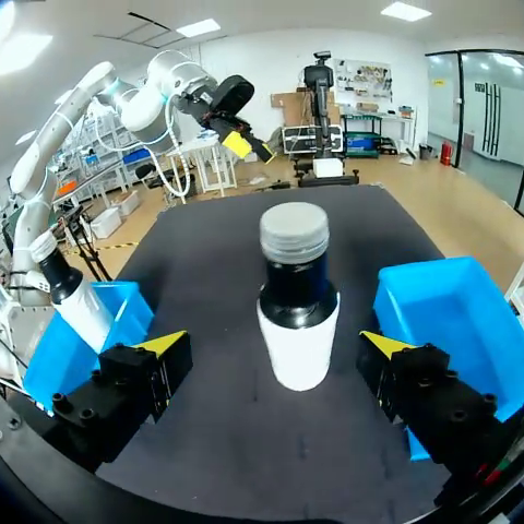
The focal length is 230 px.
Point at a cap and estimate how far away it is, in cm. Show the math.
Location: (293, 226)
Opposite edges: (260, 233), (328, 233)
Size in pixels = 328 - 260 = 68 px
Actual size ≈ 3.9 cm
Depth = focal length × actual size / size in pixels = 230 × 3.9 / 68 = 13.2 cm
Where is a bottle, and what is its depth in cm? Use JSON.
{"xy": [298, 300], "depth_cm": 14.8}
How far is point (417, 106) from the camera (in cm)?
331.4
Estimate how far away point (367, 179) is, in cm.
266.7
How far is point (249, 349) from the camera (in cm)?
27.5
